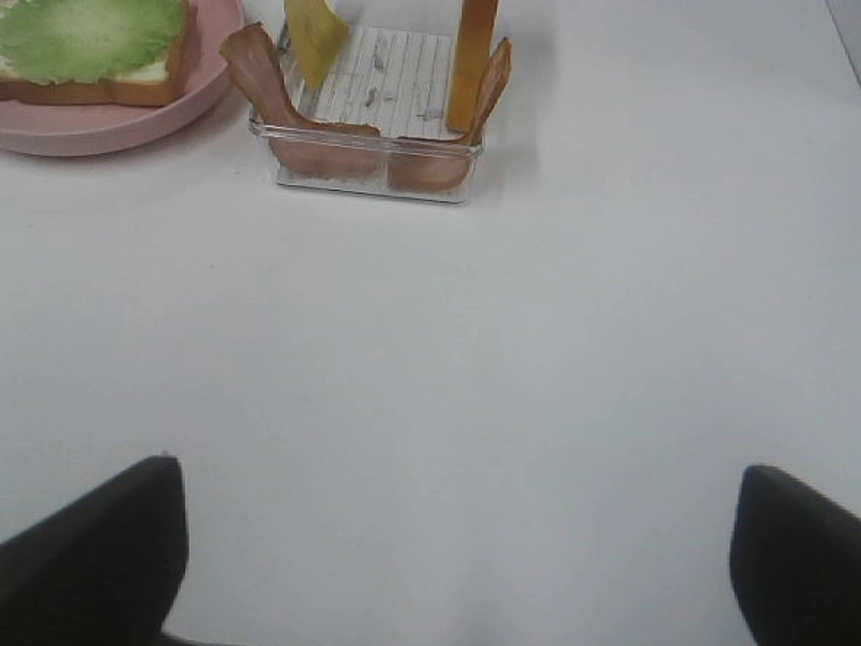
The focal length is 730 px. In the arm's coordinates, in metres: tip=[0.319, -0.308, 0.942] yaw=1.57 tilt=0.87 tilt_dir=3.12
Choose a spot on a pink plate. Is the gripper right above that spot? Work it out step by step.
Pink plate: at (37, 130)
Going straight down, the gripper lands at: (441, 641)
Gap right in the picture ≈ -0.246 m
Gap up in the picture ≈ 0.289 m
Picture right, in the arm's axes = (cos(yaw), sin(yaw)) = (cos(1.57), sin(1.57)) = (0.001, 1.000)
Picture up, in the arm's axes = (-sin(yaw), cos(yaw)) = (-1.000, 0.001)
Move = gap right × picture right + gap up × picture up = -0.246 × (0.001, 1.000) + 0.289 × (-1.000, 0.001) = (-0.289, -0.246) m
Goal = tip + move = (0.319, -0.308) + (-0.289, -0.246) = (0.030, -0.554) m
Distance to move = √((-0.289)² + (-0.246)²) = 0.380 m
Lined up (within 0.02 m)? 0.380 ≥ 0.02, so no
